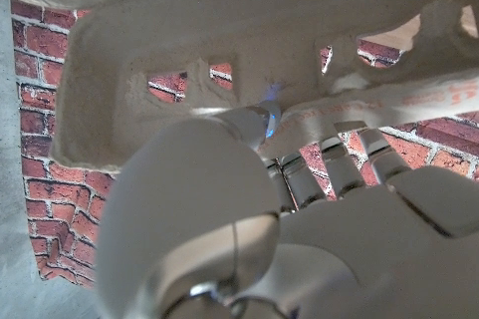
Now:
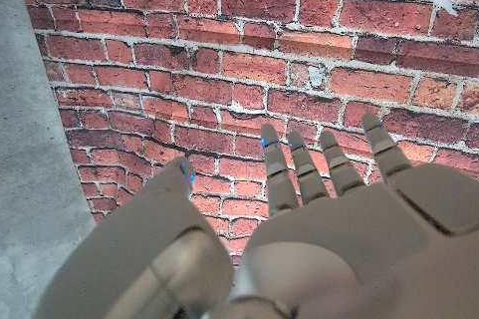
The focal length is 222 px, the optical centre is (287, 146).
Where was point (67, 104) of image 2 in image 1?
[33, 105]
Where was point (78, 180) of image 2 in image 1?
[21, 195]
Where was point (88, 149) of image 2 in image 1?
[47, 160]
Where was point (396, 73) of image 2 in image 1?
[415, 141]
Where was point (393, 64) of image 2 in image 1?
[413, 132]
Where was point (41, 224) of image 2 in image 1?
out of view
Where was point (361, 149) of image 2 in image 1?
hidden
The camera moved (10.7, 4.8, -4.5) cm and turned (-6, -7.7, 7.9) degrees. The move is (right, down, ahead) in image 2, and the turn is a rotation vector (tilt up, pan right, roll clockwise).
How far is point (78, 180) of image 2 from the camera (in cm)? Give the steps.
Match in image 1: (21, 195)
Lens distortion: small
Without the rotation = (21, 195) rotated by (6, 7.7, -7.9) degrees = (95, 195)
Shift in x = 95 - 78 = 17 px
Pixels from centre = 95 - 287 = -192 px
Depth = (focal length · move right - pixels from centre · move ahead) / shift = (222 · 10.7 - (-192) · (-4.5)) / 17 = (2375.4 - 864) / 17 = 1511.4 / 17 = 88.9 cm
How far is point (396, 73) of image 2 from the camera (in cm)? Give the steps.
Match in image 1: (415, 141)
Lens distortion: small, but non-square pixels can throw off triangulation
Estimated depth ≈ 51.8 cm
